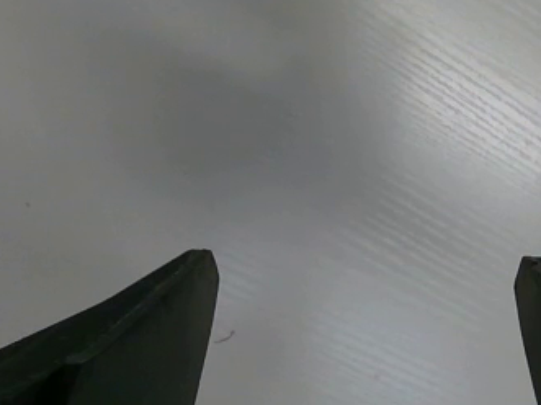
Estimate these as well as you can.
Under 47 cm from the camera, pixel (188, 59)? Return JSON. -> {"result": true}
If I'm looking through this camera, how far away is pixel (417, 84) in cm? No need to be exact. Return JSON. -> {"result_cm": 27}
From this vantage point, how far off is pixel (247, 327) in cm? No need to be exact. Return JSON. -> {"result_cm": 31}
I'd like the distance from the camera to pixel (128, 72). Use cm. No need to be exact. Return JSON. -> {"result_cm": 28}
